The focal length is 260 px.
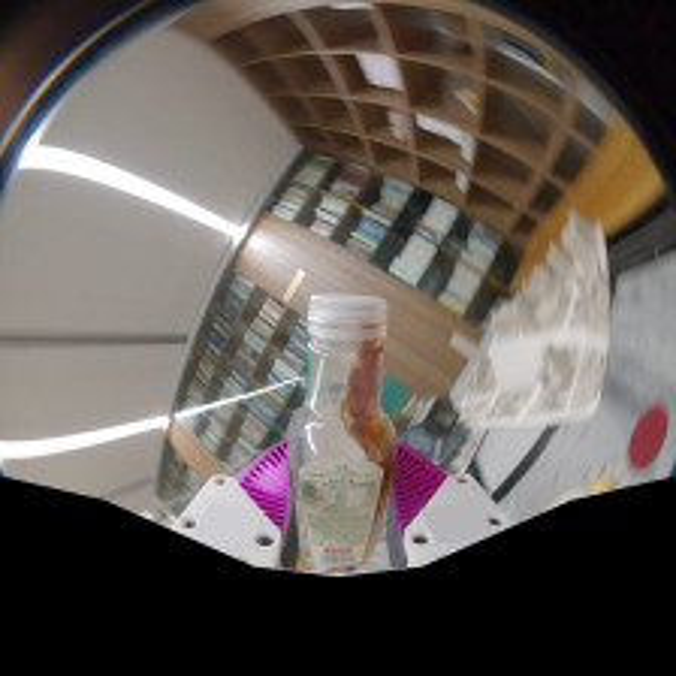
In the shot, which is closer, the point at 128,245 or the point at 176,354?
the point at 128,245

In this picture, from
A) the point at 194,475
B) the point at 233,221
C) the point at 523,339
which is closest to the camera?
the point at 523,339

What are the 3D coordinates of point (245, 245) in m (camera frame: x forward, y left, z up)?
(2.818, 1.077, 1.062)

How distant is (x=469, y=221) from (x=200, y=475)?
467.4 centimetres

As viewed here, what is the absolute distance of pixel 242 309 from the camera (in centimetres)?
282.1

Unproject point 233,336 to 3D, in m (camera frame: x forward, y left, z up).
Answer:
(2.857, 1.194, 0.008)

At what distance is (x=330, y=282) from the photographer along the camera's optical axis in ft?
8.131

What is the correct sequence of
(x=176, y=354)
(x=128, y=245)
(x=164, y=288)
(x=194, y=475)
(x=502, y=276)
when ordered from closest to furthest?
(x=128, y=245) → (x=502, y=276) → (x=164, y=288) → (x=176, y=354) → (x=194, y=475)

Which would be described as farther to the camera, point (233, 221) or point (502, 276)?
point (233, 221)

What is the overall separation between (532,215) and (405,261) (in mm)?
1238

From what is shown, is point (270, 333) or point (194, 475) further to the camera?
point (194, 475)

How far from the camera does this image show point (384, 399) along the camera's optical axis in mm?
2297

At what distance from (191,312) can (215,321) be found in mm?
347

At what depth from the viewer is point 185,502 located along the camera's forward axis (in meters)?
3.385

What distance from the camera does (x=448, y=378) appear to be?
211.7 centimetres

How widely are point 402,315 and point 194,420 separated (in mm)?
2966

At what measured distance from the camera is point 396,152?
2198mm

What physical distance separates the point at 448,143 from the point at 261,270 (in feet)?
7.449

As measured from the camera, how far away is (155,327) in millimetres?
2489

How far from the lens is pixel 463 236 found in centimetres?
228.2

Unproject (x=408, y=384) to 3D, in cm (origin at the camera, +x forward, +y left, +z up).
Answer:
(222.7, -61.5, -41.5)

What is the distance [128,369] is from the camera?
7.718 feet

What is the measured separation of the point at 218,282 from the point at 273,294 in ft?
2.554
